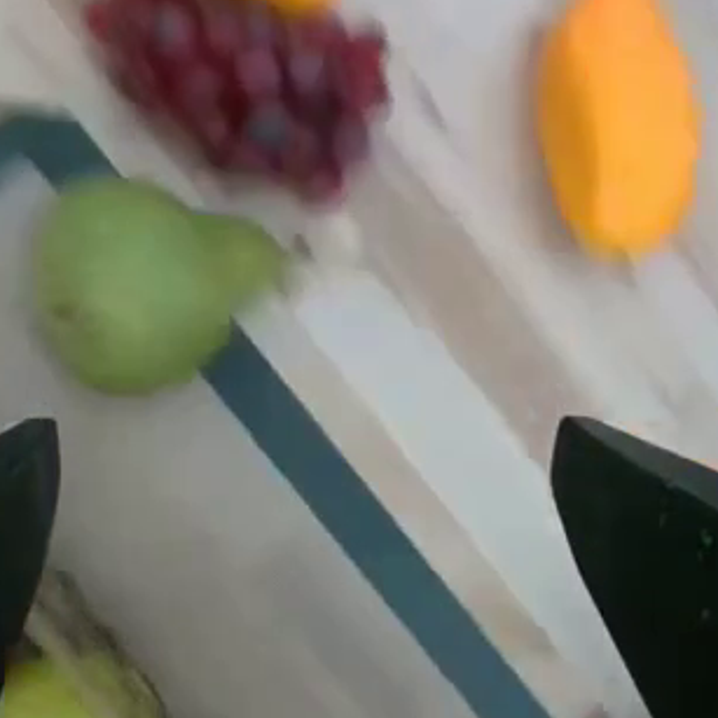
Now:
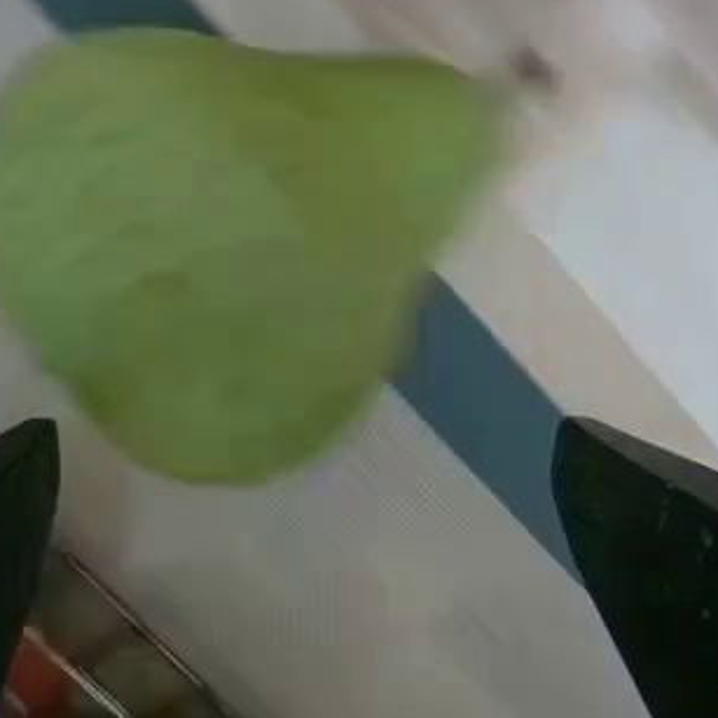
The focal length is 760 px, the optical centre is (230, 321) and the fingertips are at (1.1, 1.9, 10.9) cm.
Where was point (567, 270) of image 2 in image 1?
[321, 349]
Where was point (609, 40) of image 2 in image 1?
[338, 241]
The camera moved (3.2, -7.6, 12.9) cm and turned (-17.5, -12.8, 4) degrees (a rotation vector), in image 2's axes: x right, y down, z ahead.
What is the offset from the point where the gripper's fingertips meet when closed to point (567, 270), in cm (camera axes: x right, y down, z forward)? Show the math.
Match in image 1: (321, 349)
Lens distortion: small
Without the rotation = (321, 349) rotated by (17.5, 12.8, -4) degrees = (503, 92)
Shift in y = 92 - 270 = -178 px
Pixels from centre = 92 - 321 = -229 px
Depth = (focal length * move down - pixels from centre * move ahead) / shift = (760 * (-7.6) - (-229) * 12.9) / (-178) = (-5776 - (-2954.1)) / (-178) = -2821.9 / (-178) = 15.9 cm
Right of the camera = (x - centre x) * depth / focal length = (567 - 230) * 15.9 / 760 = 7.1 cm
Down from the camera = (y - centre y) * depth / focal length = (270 - 321) * 15.9 / 760 = -1.1 cm
Offset = (right, down, depth) - fingertips = (7.1, -1.1, 15.9) - (1.1, 1.9, 10.9) = (6.0, -3.0, 5.0) cm
If I closed now, would that point be between the fingertips? no
